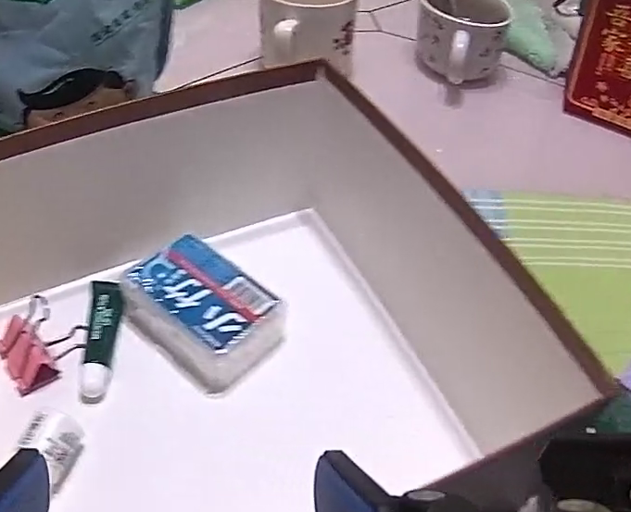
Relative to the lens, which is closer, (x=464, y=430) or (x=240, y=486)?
(x=240, y=486)

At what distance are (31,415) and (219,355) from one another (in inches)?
4.32

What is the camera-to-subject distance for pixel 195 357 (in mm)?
365

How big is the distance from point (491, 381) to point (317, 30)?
32.7cm

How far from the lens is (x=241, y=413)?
0.362m

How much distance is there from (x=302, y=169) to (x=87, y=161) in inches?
5.60

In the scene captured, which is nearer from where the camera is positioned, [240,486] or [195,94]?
[240,486]

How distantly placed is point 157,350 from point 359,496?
29.1 cm

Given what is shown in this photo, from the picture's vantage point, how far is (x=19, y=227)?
364 millimetres

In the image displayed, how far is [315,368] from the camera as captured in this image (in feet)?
1.264

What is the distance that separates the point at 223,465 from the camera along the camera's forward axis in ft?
1.113

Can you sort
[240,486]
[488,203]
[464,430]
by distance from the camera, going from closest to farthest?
[240,486] → [464,430] → [488,203]

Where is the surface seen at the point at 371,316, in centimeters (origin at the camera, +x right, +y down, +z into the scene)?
(3.4, 3.6, 41.4)

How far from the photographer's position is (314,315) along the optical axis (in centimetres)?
41.2

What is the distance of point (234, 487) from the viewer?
0.332 metres

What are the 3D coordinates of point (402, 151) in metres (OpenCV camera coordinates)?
(0.045, -0.053, 0.349)

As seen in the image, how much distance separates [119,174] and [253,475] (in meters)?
0.181

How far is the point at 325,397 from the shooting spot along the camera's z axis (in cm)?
37.3

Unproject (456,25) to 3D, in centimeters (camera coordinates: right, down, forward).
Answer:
(12.5, -19.5, 56.1)

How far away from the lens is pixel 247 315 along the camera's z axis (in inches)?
14.50

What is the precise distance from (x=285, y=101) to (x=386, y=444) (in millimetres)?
201

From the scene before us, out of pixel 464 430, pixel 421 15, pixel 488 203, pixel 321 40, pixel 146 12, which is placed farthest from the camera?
pixel 421 15

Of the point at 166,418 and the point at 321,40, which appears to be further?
the point at 321,40
